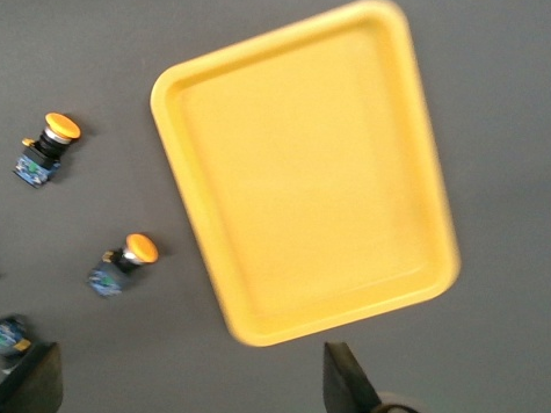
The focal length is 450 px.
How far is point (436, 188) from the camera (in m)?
0.48
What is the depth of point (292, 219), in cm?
51.8
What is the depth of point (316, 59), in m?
0.47
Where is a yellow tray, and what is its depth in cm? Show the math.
Pixel: (296, 131)
Edge pixels: (268, 32), (362, 316)
Apparent size = sqrt((362 - 268)**2 + (316 - 32)**2) = 299 px
True size ~ 33.1 cm
Distance = focal length * true size / apparent size = 450 * 33.1 / 299 = 49.8 cm
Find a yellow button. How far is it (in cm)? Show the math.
Pixel: (62, 125)
Edge pixels: (49, 112), (75, 139)
Apparent size = sqrt((75 - 49)**2 + (139 - 112)**2) = 37 px
True size ~ 3.9 cm
Distance = focal length * true size / apparent size = 450 * 3.9 / 37 = 47.4 cm
